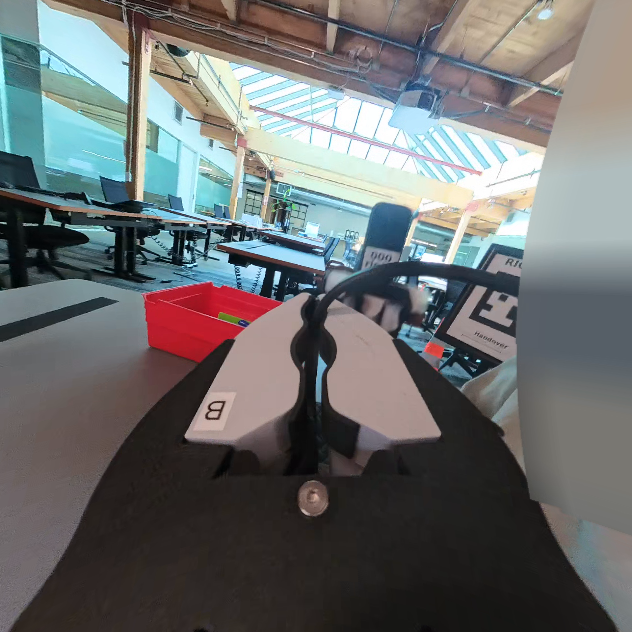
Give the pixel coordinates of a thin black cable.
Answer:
[393, 268]

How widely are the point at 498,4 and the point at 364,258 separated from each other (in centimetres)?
400.5

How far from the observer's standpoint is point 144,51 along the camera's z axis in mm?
3521

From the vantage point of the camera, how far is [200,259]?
496.7 cm

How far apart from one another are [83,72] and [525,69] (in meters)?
6.254

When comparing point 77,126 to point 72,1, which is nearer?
point 72,1

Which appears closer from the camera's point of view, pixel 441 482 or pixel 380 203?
pixel 441 482

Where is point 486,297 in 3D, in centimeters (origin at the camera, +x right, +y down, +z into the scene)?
(46.5, -5.2, 72.3)

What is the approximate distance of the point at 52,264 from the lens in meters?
2.379

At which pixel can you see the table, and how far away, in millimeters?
[68,393], 350 millimeters

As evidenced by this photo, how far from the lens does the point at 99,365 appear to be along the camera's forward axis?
41.9cm

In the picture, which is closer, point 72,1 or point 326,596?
point 326,596

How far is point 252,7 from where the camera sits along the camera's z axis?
3.292 meters

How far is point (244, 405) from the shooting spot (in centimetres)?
7.2

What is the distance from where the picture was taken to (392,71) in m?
3.471

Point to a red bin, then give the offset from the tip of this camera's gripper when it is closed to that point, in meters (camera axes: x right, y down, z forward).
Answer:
(177,321), offset (-0.242, 0.020, 0.322)

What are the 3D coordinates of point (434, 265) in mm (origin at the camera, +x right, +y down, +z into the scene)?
(44, -19, 98)

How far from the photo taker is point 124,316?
1.960 ft

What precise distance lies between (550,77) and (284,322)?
456.6cm

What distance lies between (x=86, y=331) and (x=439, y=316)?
116.42 inches
